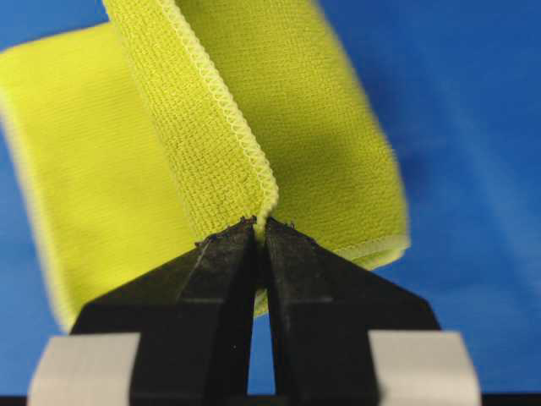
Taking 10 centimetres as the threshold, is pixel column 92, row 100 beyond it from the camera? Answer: yes
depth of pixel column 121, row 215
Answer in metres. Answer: approx. 0.223 metres
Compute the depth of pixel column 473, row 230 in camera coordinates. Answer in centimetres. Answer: approx. 25.1 centimetres
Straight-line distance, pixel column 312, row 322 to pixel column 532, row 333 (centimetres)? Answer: approx. 20.3 centimetres
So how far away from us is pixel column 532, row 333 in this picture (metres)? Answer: approx. 0.245 metres
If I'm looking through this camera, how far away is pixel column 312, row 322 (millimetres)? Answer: approx. 80 millimetres
